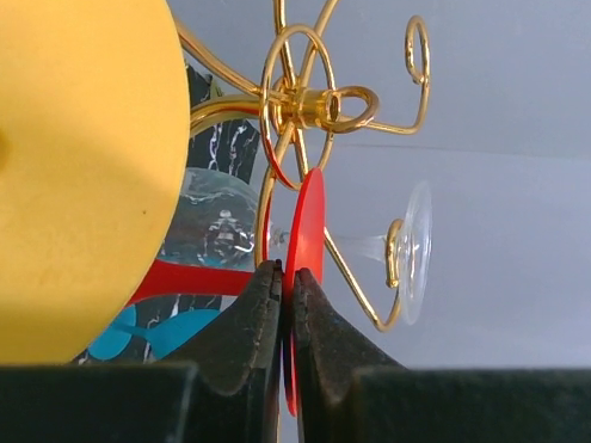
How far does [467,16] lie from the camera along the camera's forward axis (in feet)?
1.542

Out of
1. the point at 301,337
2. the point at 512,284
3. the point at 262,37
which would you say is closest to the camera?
the point at 301,337

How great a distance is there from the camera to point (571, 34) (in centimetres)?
46.6

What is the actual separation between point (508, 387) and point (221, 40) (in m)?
0.598

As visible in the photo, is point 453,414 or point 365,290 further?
point 365,290

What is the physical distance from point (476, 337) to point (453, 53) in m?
0.351

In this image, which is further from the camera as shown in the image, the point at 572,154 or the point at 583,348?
the point at 572,154

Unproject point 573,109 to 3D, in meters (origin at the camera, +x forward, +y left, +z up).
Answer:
(0.578, -0.314, 0.127)

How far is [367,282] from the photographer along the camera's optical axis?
0.729 meters

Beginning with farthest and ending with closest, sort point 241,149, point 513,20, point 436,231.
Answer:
point 241,149
point 436,231
point 513,20

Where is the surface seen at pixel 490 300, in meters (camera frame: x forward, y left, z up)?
(0.662, -0.250, -0.101)

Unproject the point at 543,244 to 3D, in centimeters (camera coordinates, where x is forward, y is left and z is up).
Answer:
(65.5, -31.6, -2.9)

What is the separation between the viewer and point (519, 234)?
0.671 metres

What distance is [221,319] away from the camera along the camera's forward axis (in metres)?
0.101

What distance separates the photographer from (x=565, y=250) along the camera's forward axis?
64.2cm

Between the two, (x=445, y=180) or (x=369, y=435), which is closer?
(x=369, y=435)

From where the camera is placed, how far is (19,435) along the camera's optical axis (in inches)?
1.24

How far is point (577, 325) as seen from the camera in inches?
24.23

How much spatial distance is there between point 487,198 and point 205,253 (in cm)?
52.2

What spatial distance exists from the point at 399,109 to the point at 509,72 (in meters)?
0.156

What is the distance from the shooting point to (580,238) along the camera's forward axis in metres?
0.640

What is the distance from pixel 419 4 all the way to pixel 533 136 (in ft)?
0.949

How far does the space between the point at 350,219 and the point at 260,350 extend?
2.249ft
